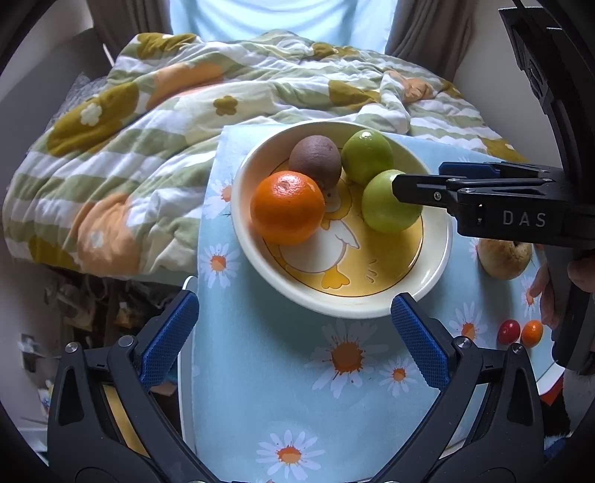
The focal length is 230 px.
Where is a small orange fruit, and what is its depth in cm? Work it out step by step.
Position in the image: (288, 201)
Edges: (284, 245), (290, 171)
Size in pixels = √((290 - 284)² + (245 - 171)²) = 74 px
Physical size ≈ 5.5 cm
Distance = focal length · physical size / size in pixels = 230 · 5.5 / 74 = 17.1 cm
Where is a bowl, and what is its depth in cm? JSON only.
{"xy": [348, 270], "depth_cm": 18.3}
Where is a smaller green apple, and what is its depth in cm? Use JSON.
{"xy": [385, 213], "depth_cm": 17.1}
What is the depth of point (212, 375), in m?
0.141
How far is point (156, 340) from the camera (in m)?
0.067
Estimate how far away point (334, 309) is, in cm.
14.0
